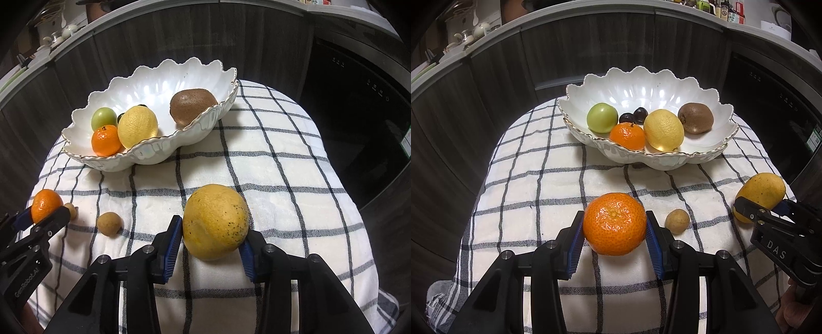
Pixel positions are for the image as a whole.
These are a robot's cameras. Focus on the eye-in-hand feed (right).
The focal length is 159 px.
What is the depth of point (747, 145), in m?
0.238
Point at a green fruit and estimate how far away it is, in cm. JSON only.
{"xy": [602, 118], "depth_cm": 21.7}
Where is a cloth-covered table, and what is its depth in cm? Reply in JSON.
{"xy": [518, 180], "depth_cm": 20.4}
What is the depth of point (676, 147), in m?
0.194
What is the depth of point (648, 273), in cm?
12.9
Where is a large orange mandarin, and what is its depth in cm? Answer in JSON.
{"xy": [614, 223], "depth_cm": 9.2}
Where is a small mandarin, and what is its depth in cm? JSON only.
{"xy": [627, 136], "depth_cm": 19.0}
